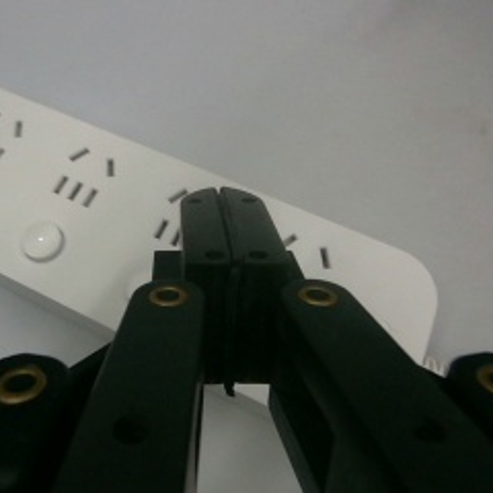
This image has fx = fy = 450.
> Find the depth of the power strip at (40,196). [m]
0.166
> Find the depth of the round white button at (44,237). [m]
0.159
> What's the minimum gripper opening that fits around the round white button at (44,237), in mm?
14
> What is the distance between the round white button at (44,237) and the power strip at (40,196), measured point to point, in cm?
1.8
